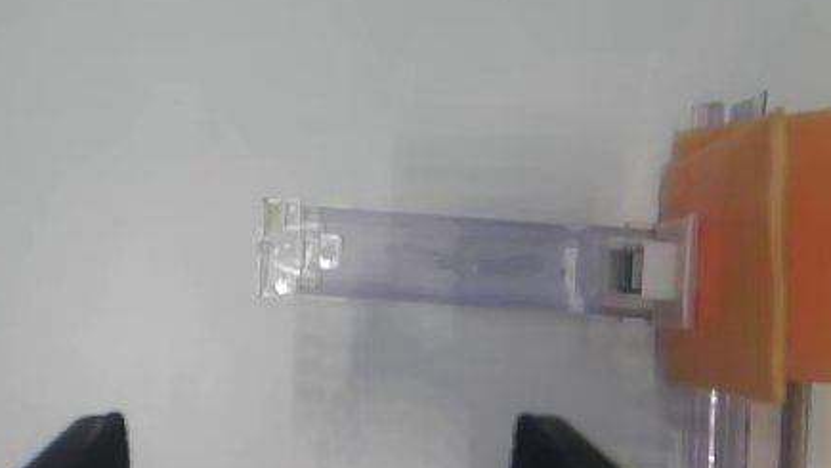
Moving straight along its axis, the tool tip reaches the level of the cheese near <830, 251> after 17.4 centimeters.
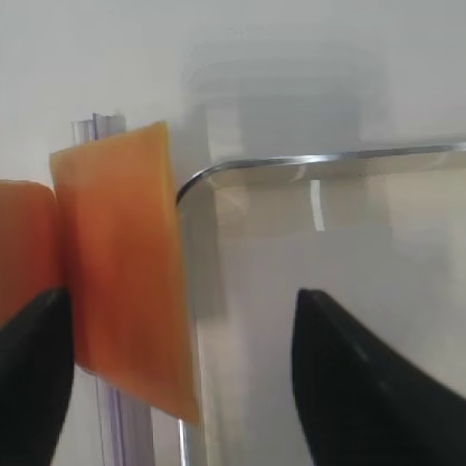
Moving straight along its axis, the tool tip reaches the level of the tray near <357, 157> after 10.6 centimeters.
